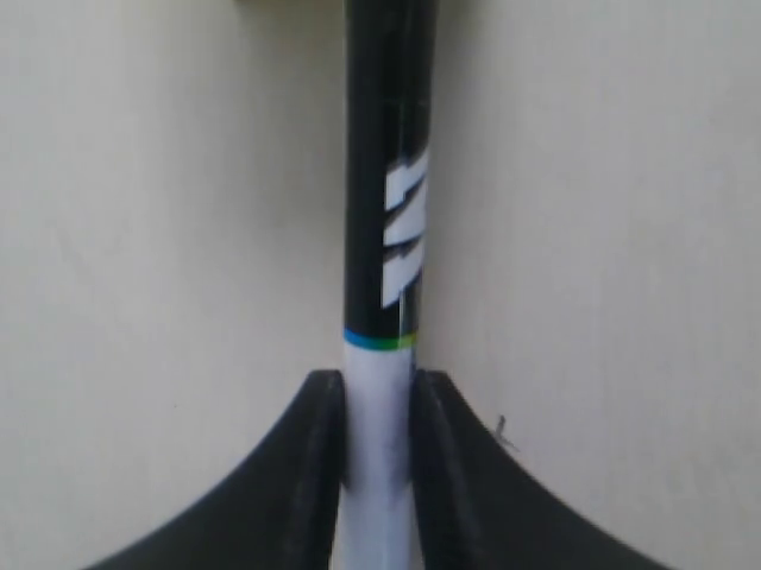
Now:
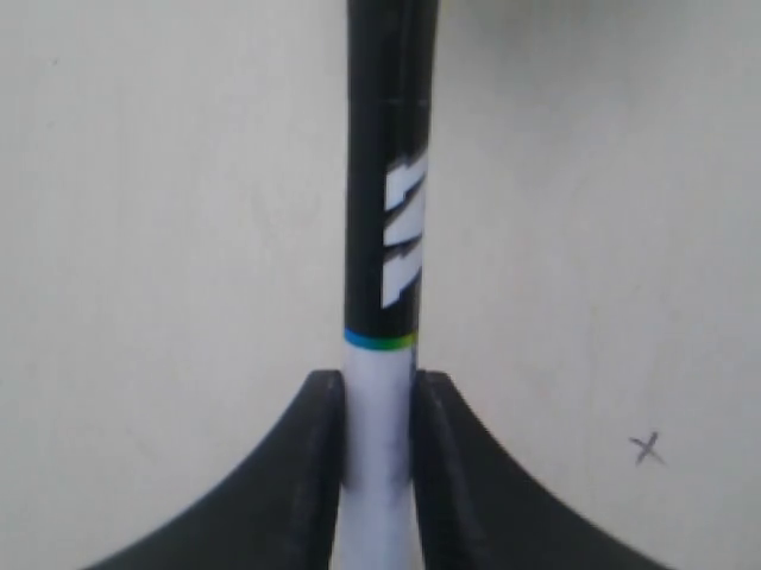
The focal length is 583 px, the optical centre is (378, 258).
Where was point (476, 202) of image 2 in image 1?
[278, 194]
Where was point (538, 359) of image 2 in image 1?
hidden
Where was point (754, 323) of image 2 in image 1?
[575, 270]
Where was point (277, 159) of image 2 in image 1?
[71, 187]
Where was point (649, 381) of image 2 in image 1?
[488, 355]
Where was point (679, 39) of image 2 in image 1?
out of view
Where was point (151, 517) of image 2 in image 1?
out of view
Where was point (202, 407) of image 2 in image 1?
[53, 479]
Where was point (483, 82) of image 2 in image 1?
[257, 61]
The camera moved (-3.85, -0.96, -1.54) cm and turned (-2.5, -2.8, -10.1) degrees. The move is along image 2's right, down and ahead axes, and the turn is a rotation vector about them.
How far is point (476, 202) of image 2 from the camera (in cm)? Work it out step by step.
Match in image 1: (278, 194)
Lens distortion: small
Corrected for the turn = (278, 194) rotated by (2.5, 2.8, 10.1) degrees = (321, 155)
Shift in x = 321 - 476 = -155 px
Pixels from centre = 321 - 378 = -57 px
Depth = (focal length * move right - pixels from centre * move ahead) / shift = (583 * (-3.85) - (-57) * (-1.54)) / (-155) = (-2244.55 - 87.78) / (-155) = -2332.33 / (-155) = 15.0 cm
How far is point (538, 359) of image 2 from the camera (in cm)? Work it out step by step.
Match in image 1: hidden, so can't triangulate
Depth ~ 15.1 cm
